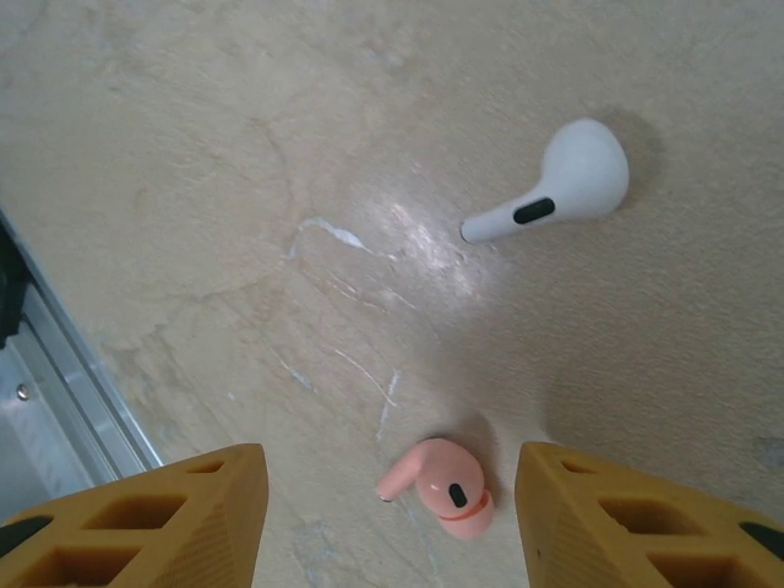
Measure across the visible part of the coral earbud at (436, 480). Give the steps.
Physical span ≈ 2.6 cm
Edges: (399, 461), (493, 509)
Span in pixels = √((493 − 399)² + (509 − 461)²) = 106 px
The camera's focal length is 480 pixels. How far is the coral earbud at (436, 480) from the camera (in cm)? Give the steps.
Distance = focal length × physical span ÷ span in pixels = 480 × 2.6 ÷ 106 = 11.8 cm
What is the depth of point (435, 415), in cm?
11.8
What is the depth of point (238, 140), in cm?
13.8
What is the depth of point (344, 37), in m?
0.11
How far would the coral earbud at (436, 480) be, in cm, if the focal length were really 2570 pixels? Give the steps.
Distance = focal length × physical span ÷ span in pixels = 2570 × 2.6 ÷ 106 = 63.0 cm
